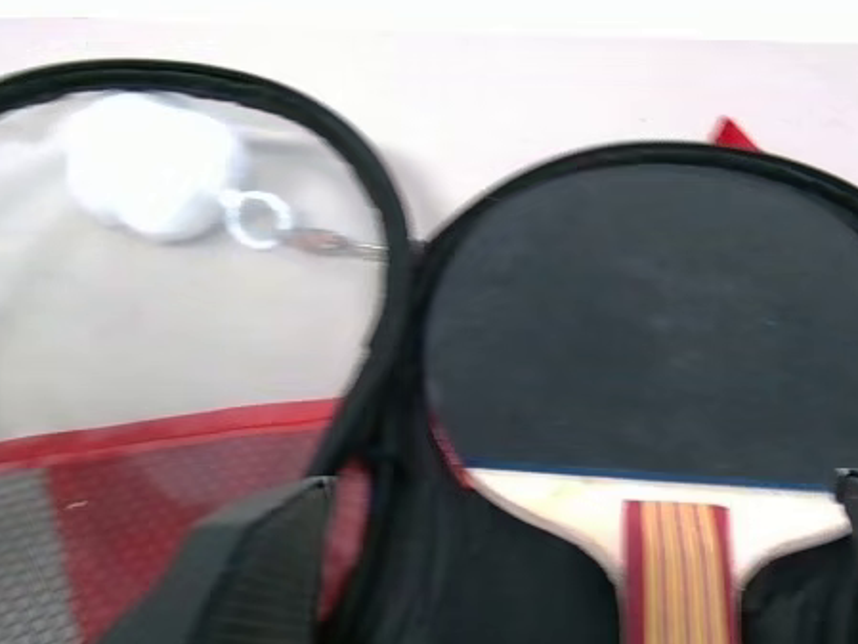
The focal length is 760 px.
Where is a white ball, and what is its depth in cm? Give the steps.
Position in the image: (153, 165)
Edges: (128, 228), (171, 104)
Size in pixels = sqrt((171 - 128)^2 + (228 - 104)^2) = 131 px
True size: about 5.0 cm
Distance = focal length * true size / size in pixels = 760 * 5.0 / 131 = 29.0 cm
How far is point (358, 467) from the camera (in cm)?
21.3
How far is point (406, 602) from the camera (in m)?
0.19
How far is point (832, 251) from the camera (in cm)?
26.9
